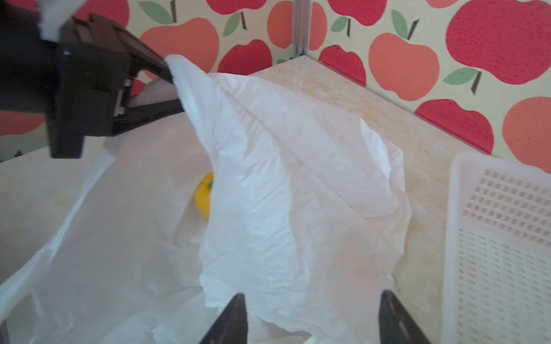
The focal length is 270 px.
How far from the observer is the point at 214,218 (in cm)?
22.6

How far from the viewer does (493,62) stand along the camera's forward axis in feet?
1.504

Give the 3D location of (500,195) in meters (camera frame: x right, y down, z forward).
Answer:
(0.329, 0.033, 0.358)

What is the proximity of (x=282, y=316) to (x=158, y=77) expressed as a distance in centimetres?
19.6

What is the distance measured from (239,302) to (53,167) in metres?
0.525

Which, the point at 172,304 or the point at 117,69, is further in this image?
the point at 172,304

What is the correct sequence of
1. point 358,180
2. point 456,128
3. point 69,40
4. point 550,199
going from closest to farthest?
1. point 69,40
2. point 358,180
3. point 550,199
4. point 456,128

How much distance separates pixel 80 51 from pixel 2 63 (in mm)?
40

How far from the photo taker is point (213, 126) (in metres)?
0.206

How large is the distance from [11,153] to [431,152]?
79.4 centimetres

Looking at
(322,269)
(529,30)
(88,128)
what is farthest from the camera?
(529,30)

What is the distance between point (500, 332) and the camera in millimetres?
296

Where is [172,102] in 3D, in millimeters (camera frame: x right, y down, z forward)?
(-83, -56, 235)

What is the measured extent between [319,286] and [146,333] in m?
0.225

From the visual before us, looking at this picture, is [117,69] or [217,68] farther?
[217,68]

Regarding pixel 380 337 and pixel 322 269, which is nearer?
pixel 380 337

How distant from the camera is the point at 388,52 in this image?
62.1 centimetres

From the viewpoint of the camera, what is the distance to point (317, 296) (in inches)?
7.81

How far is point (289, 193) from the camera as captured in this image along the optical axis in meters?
0.204

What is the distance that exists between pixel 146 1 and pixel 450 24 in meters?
0.605

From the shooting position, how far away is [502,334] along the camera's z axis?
29.6 cm

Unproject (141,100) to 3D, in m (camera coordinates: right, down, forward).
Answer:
(-0.103, -0.054, 0.227)

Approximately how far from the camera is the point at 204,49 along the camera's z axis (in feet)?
2.182
